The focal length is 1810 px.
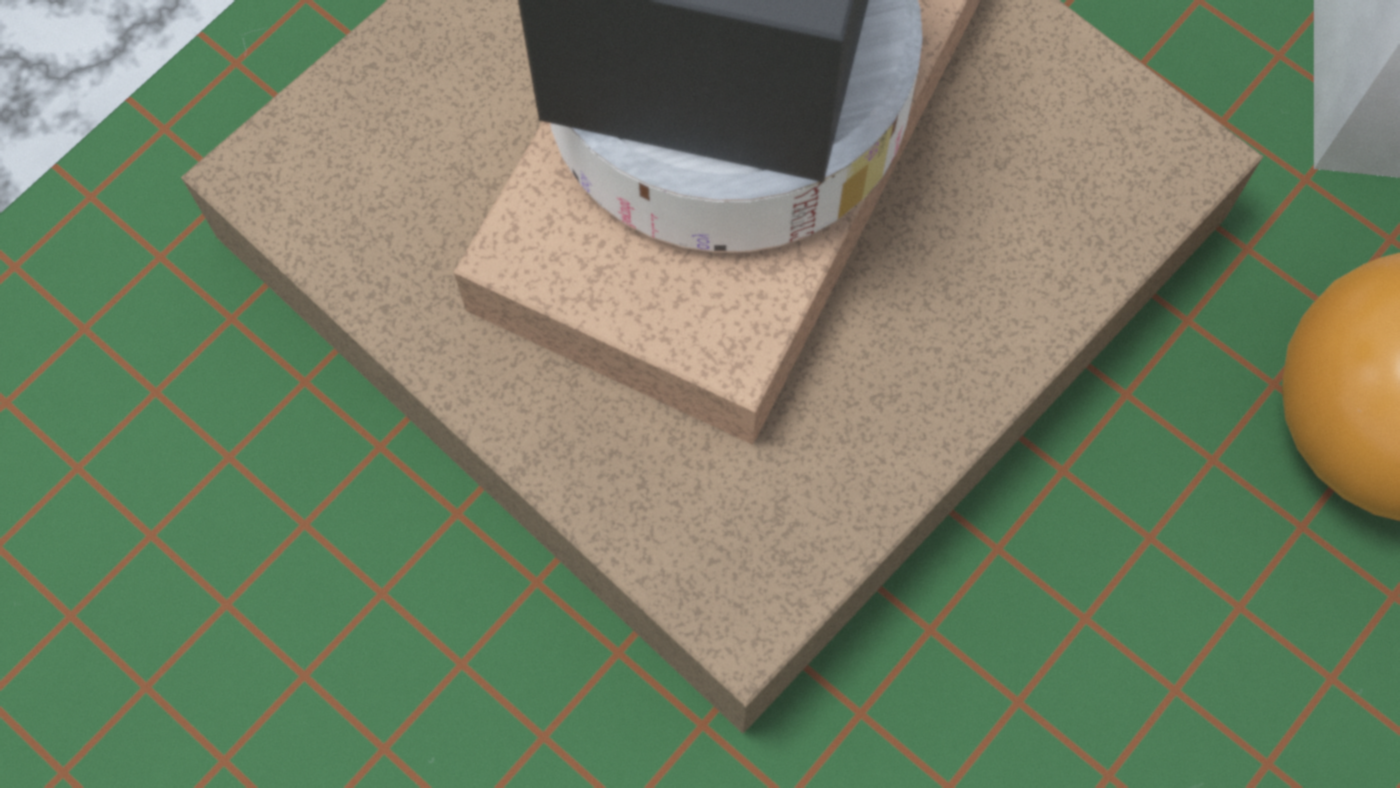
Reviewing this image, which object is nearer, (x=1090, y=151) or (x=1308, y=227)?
(x=1090, y=151)

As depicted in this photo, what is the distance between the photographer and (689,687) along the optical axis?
44.1cm

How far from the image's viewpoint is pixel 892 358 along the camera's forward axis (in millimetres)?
431

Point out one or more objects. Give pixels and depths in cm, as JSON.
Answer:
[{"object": "box", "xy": [879, 387], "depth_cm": 42.9}]

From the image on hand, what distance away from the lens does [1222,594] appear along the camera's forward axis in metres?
0.449

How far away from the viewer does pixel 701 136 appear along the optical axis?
0.375 meters

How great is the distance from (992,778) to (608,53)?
0.198 meters

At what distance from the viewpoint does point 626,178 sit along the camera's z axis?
15.32 inches

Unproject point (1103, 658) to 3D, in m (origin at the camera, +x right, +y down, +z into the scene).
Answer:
(0.099, 0.065, 0.443)

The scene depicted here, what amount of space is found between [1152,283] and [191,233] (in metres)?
0.251

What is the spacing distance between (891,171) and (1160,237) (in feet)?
0.221

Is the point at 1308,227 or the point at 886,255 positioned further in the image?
the point at 1308,227

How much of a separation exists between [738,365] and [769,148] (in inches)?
2.17

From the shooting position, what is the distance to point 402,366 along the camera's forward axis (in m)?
0.431

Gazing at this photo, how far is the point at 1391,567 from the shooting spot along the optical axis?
451 millimetres

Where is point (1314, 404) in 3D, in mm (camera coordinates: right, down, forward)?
(144, 2, 425)

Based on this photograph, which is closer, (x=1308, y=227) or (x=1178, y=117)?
(x=1178, y=117)

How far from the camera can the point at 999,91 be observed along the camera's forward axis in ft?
1.497
